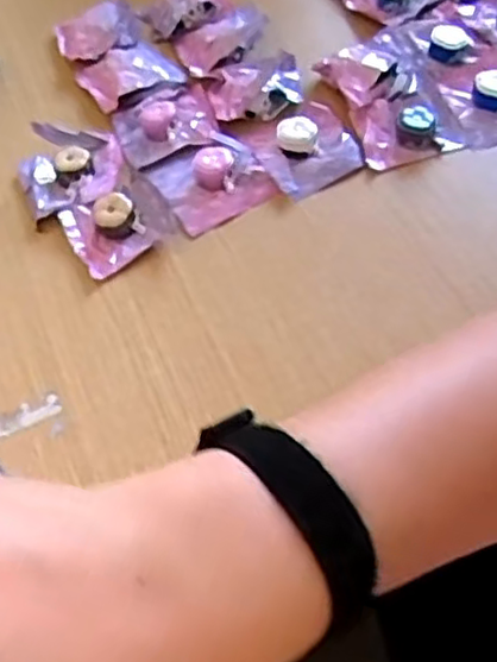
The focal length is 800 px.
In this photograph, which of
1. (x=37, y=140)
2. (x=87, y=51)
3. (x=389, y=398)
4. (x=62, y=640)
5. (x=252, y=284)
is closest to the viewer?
(x=62, y=640)

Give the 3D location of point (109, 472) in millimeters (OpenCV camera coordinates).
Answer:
(-90, 91, 539)

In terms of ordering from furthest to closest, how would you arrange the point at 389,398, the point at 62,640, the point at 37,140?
1. the point at 37,140
2. the point at 389,398
3. the point at 62,640

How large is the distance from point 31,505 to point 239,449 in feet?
0.23

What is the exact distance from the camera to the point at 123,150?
70.0cm

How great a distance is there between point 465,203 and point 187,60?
0.30 meters

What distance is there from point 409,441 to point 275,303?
12.34 inches

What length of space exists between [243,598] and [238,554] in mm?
12

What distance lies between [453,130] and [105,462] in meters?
0.39

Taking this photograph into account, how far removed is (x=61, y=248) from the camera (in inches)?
25.11

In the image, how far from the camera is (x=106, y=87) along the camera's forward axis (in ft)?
2.37

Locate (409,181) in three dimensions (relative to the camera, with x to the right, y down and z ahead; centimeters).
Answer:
(13.2, -12.2, 63.8)

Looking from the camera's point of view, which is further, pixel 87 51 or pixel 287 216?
pixel 87 51

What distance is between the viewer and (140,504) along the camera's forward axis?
24.4cm

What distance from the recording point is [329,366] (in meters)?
0.56

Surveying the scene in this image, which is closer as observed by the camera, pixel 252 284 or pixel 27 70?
pixel 252 284

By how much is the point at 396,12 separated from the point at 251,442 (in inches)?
23.84

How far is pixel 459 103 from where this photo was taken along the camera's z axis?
0.67 meters

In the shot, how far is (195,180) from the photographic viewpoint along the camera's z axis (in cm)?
65.5

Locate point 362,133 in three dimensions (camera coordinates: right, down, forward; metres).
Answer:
(0.097, -0.168, 0.662)

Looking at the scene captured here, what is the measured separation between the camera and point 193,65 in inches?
28.76

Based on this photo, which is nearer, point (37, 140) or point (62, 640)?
point (62, 640)

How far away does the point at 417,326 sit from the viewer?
0.57 m
